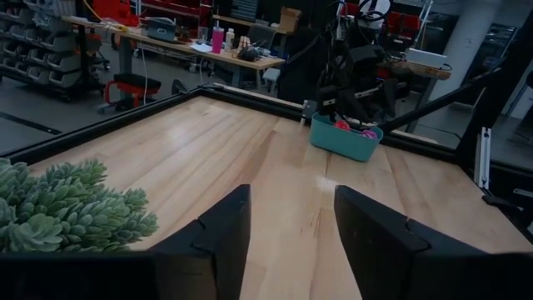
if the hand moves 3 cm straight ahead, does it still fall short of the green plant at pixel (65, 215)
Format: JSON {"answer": false}
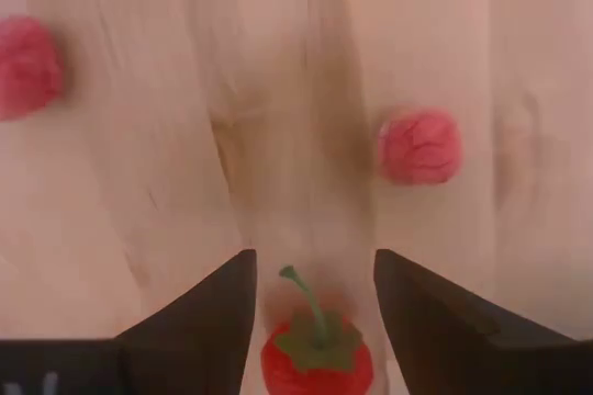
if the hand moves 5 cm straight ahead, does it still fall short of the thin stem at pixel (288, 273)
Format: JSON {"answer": false}
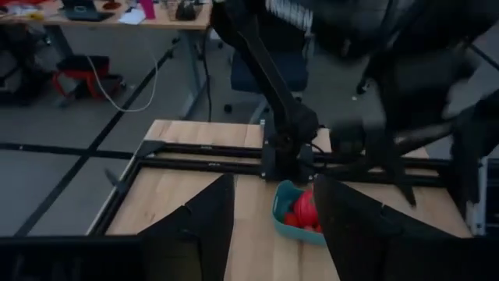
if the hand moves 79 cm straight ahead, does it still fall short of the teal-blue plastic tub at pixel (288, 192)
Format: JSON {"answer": false}
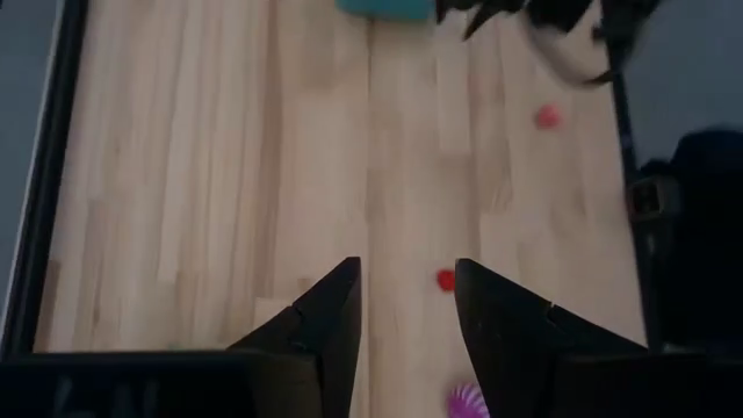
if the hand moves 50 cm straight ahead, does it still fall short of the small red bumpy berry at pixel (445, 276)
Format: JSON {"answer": false}
